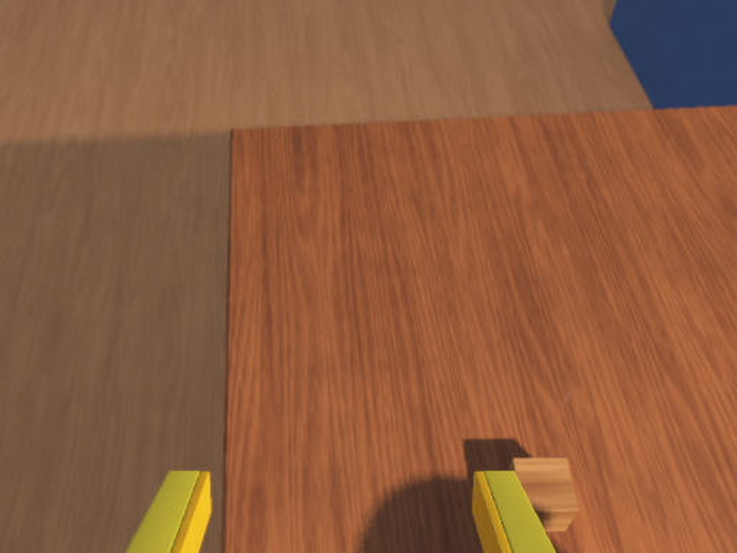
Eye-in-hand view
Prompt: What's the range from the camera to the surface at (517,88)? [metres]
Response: 2.01

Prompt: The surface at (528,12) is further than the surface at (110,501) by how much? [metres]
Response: 0.99

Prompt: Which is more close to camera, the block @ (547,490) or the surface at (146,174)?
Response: block @ (547,490)

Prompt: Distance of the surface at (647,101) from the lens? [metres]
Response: 1.99

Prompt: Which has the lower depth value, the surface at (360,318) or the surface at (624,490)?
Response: surface at (624,490)

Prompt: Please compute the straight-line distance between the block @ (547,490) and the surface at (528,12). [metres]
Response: 2.19

